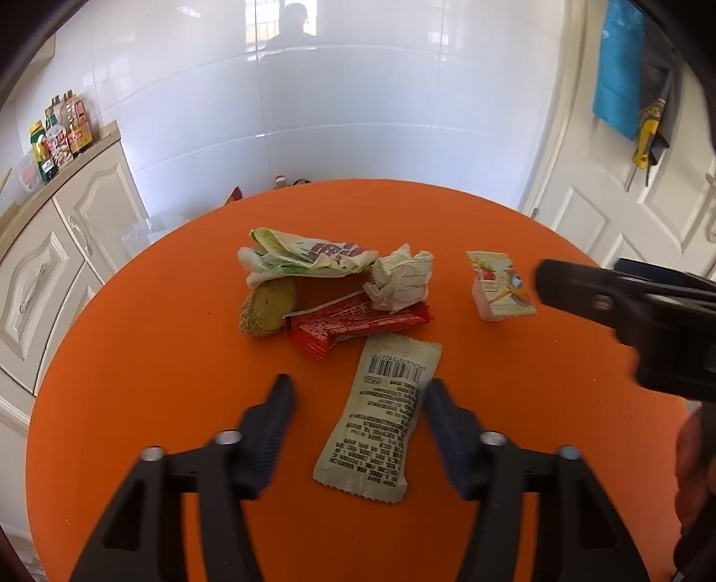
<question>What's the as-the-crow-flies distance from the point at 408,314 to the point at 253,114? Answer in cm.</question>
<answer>85.8 centimetres</answer>
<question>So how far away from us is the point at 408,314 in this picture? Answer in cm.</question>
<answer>12.4 centimetres</answer>
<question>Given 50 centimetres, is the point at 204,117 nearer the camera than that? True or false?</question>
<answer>false</answer>
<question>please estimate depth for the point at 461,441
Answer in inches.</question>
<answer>2.9 inches</answer>
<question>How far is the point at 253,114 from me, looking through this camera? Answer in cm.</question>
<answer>66.3 centimetres</answer>
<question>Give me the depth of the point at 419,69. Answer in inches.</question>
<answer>25.1 inches</answer>
